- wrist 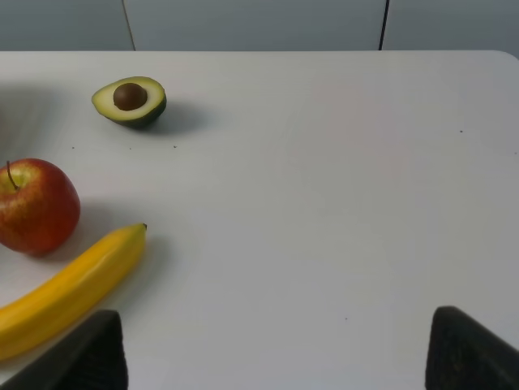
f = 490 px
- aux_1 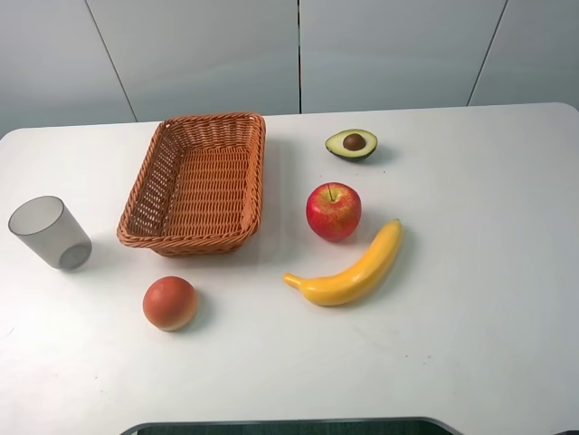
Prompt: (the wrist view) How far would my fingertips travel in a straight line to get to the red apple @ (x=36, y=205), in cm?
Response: Approximately 34.8cm.

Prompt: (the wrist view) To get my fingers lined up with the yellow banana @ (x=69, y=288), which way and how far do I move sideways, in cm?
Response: 14.7cm to the left.

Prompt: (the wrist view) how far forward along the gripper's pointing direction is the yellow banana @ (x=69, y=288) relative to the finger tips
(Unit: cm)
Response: Approximately 24.0cm.

